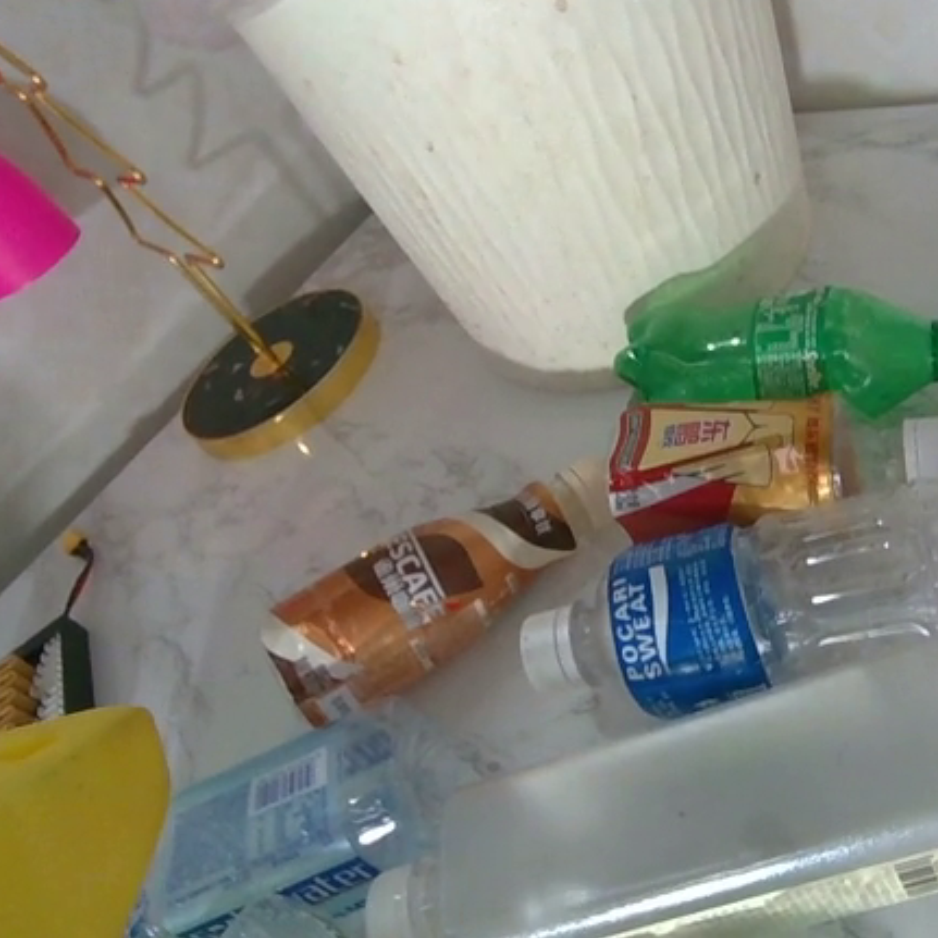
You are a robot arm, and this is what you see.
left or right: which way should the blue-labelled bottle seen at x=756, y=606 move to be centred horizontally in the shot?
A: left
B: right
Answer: A
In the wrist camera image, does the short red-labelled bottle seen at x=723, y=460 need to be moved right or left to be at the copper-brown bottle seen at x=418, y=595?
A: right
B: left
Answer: B
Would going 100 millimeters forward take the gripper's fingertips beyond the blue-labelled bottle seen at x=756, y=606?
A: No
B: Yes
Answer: A
